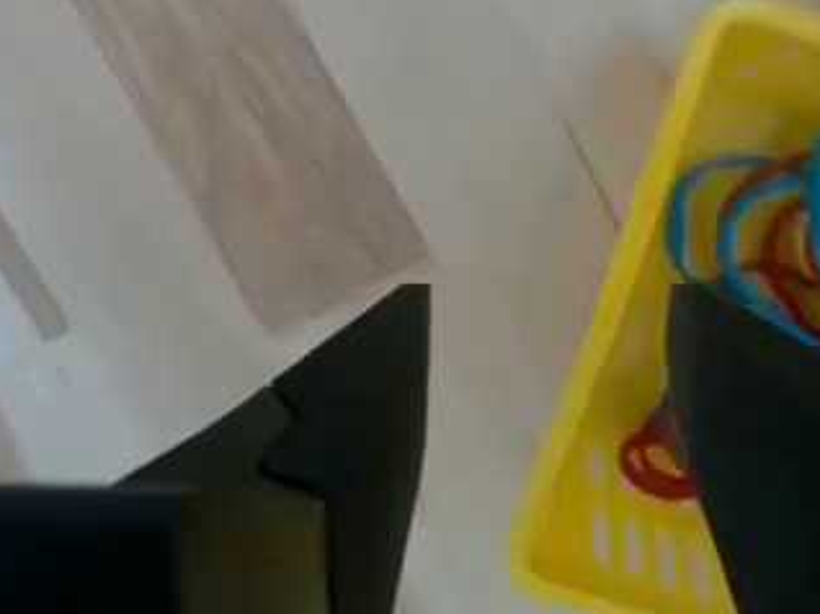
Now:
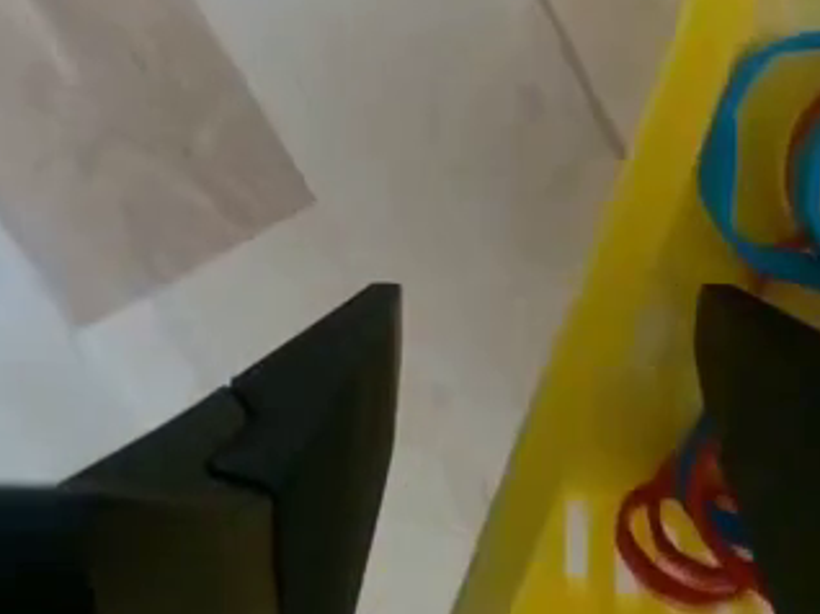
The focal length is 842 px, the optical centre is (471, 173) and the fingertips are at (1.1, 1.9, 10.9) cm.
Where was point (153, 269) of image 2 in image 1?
[325, 298]
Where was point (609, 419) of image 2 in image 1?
[613, 397]
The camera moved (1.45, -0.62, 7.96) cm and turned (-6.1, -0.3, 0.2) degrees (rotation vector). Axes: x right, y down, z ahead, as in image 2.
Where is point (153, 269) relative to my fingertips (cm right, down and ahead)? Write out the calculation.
Match in image 1: (325, 298)
Lens distortion: small
With the camera's turn undone = (325, 298) rotated by (6.1, 0.3, -0.2) degrees = (331, 208)
Shift in x = 331 − 153 = 178 px
Pixels from centre = 331 − 471 = -140 px
Depth = (focal length × move right − pixels from centre × move ahead) ÷ shift = (842 × 1.45 − (-140) × 7.96) ÷ 178 = (1220.9 − (-1114.4)) ÷ 178 = 2335.3 ÷ 178 = 13.1 cm
Right of the camera = (x − centre x) × depth ÷ focal length = (153 − 471) × 13.1 ÷ 842 = -4.9 cm
Down from the camera = (y − centre y) × depth ÷ focal length = (269 − 173) × 13.1 ÷ 842 = 1.5 cm
Offset = (right, down, depth) − fingertips = (-4.9, 1.5, 13.1) − (1.1, 1.9, 10.9) = (-6.0, -0.4, 2.2) cm
Between the fingers? no
